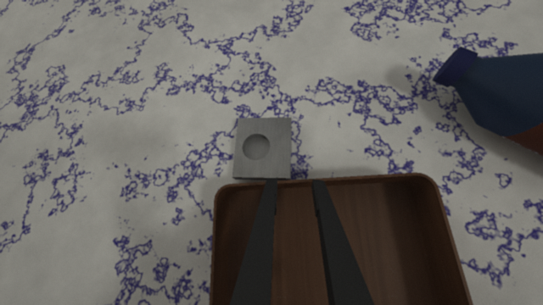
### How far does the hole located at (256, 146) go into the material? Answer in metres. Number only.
0.009

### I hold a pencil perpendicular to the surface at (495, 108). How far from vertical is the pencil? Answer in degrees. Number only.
79

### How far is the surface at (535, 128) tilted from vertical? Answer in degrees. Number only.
14

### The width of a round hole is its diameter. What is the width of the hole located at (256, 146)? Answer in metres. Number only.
0.028

